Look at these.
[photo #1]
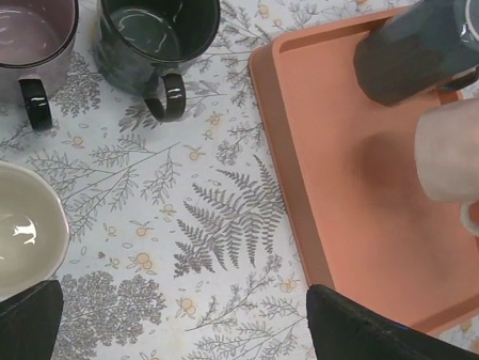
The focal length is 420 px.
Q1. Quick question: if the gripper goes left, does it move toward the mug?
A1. Yes

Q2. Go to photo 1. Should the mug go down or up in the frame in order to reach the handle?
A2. Down

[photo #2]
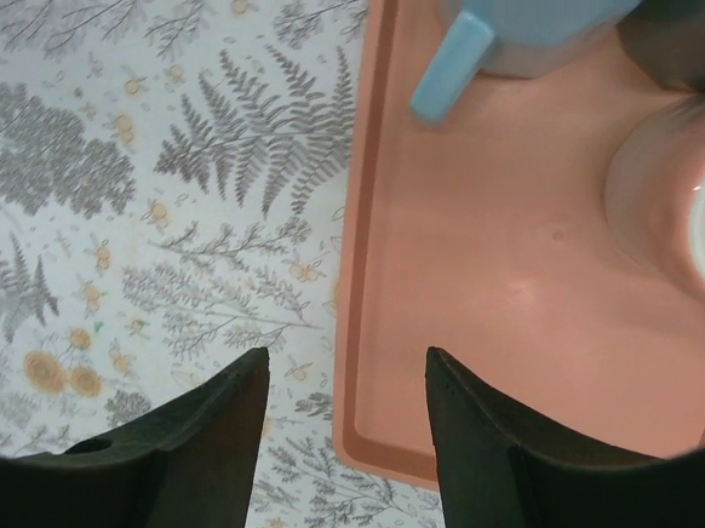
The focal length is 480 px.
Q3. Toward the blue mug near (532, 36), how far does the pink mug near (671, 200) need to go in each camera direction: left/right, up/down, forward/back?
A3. Left by 2.1 in / up by 2.0 in / back by 0.5 in

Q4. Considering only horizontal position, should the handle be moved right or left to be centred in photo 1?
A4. Right

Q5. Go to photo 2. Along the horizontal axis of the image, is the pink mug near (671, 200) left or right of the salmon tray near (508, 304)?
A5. Right

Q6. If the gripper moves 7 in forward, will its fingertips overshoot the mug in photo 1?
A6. No

